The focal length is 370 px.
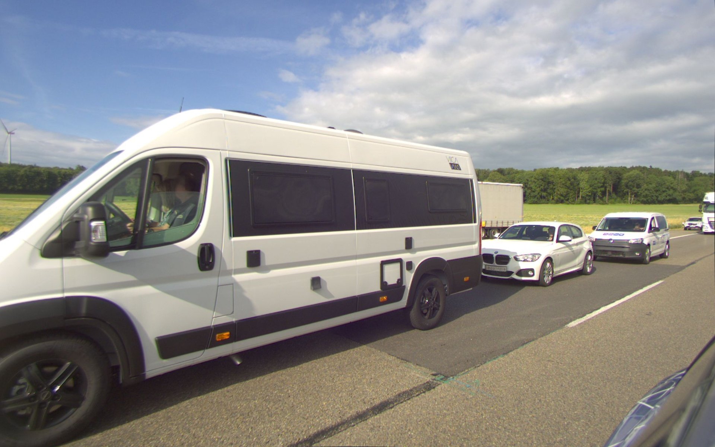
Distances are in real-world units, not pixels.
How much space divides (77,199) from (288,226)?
1623 millimetres

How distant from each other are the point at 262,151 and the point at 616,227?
16.0 meters

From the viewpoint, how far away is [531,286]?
26.4ft

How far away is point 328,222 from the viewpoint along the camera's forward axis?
3821 mm

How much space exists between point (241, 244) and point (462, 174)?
359cm

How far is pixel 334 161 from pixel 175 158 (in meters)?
1.58

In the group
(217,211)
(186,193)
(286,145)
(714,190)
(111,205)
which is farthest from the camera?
(714,190)

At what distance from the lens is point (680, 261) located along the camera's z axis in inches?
503

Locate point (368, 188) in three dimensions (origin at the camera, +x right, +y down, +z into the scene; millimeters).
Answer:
(185, -344, 4290)

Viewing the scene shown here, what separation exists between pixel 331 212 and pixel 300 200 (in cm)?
61

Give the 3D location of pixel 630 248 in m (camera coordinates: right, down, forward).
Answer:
(9.21, 0.93, 12.26)

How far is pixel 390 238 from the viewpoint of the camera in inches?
175

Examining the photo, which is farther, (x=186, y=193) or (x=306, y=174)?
(x=306, y=174)

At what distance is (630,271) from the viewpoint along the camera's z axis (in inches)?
402

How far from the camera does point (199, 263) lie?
9.84 feet

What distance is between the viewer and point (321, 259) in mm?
3799

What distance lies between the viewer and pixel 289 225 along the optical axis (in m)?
3.50

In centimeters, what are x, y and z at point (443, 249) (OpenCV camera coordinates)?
(127, 41, 515)

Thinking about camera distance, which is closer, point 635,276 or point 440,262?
point 440,262

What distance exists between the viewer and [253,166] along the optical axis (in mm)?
3374

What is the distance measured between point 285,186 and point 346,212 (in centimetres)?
77

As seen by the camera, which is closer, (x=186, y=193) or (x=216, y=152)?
(x=216, y=152)

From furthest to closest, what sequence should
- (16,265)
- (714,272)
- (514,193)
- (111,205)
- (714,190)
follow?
(714,190) → (514,193) → (714,272) → (111,205) → (16,265)
